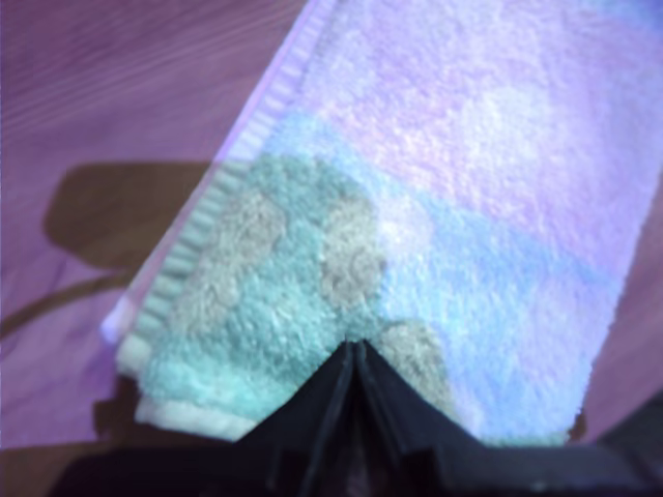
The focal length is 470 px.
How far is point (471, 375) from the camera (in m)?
0.130
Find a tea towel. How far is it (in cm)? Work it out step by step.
Location: (435, 186)
Edge pixels: (179, 215), (641, 225)
Size in the image = sqrt((641 - 179)^2 + (225 - 215)^2) = 462 px
True size: about 14.2 cm
Depth = focal length * true size / size in the image = 470 * 14.2 / 462 = 14.4 cm
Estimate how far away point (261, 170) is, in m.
0.132
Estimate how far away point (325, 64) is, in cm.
14.3
